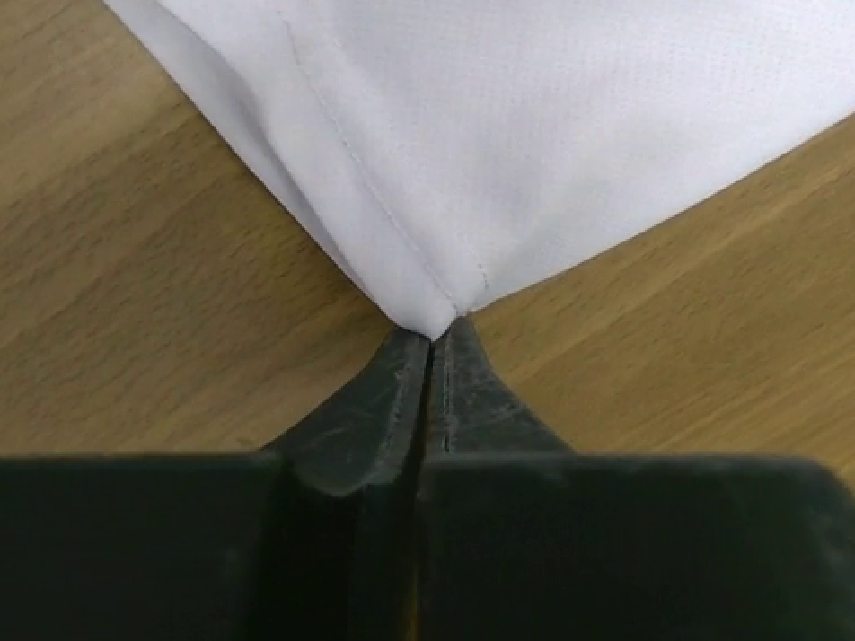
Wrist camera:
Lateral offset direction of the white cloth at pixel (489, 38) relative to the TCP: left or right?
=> right
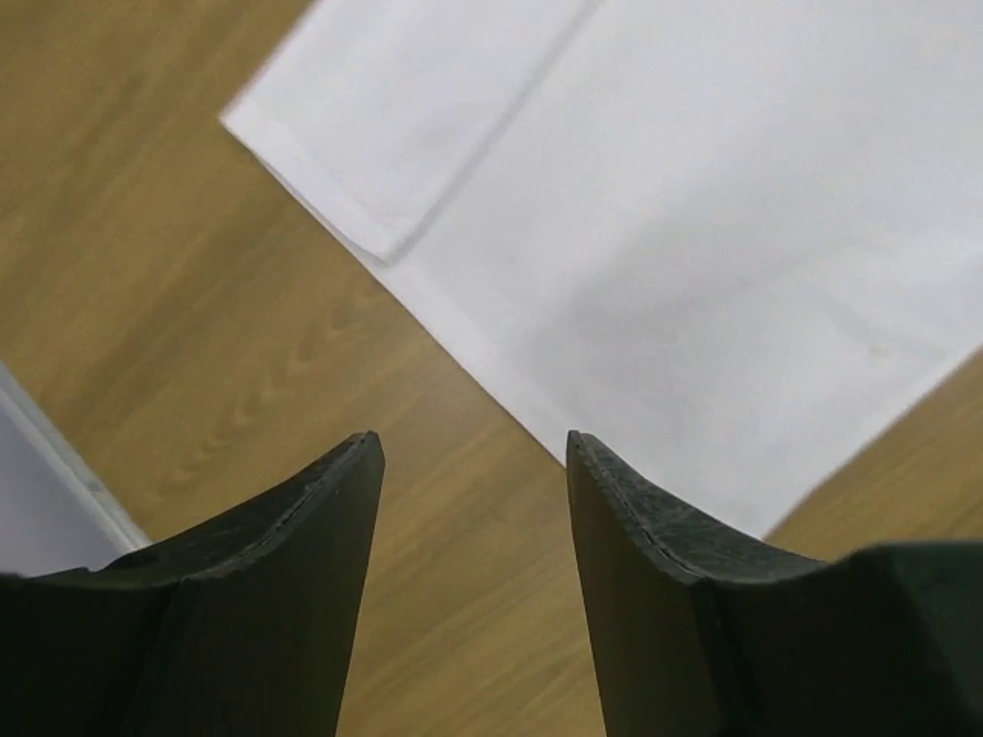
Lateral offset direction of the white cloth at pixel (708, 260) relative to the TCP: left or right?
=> right
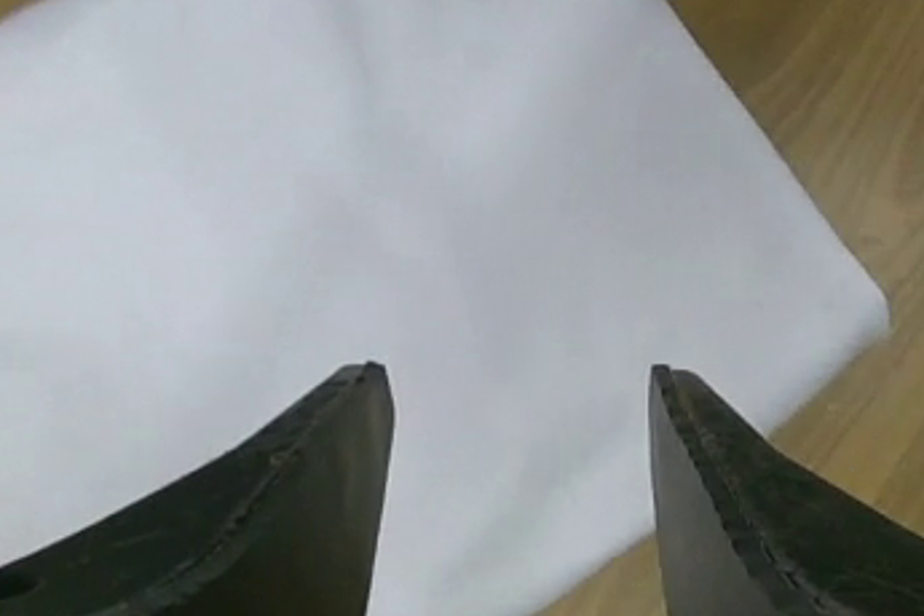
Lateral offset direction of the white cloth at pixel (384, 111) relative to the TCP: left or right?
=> left
